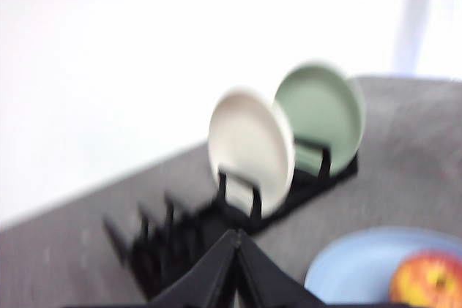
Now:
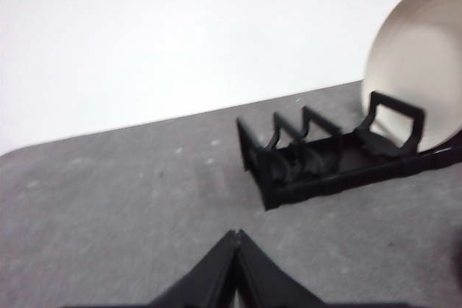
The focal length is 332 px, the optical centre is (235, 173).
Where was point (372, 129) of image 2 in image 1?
[226, 199]
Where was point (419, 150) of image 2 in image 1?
[261, 213]
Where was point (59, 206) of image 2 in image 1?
out of view
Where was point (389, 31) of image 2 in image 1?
[219, 117]
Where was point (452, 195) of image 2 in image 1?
[291, 247]
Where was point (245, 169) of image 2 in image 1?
[121, 263]
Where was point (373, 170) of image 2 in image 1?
hidden
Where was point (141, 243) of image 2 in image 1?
out of view
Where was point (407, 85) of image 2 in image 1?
[243, 157]
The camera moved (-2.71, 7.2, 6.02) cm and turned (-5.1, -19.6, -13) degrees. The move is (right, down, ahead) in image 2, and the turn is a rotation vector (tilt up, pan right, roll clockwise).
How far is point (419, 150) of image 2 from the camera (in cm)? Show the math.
Same point in image 1: (261, 213)
Lens distortion: small
With the camera's turn undone = (261, 213) rotated by (5.1, 19.6, 13) degrees = (374, 204)
Parallax in y = 204 - 150 = 54 px
Pixels from centre = 204 - 173 = 31 px
Depth = (focal length × move down - pixels from centre × move ahead) / parallax = (332 × 7.2 - 31 × 6.02) / 54 = (2390.4 - 186.62) / 54 = 2203.78 / 54 = 40.8 cm
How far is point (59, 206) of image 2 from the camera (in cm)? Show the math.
Same point in image 1: out of view, so can't triangulate
Depth ≈ 47.6 cm
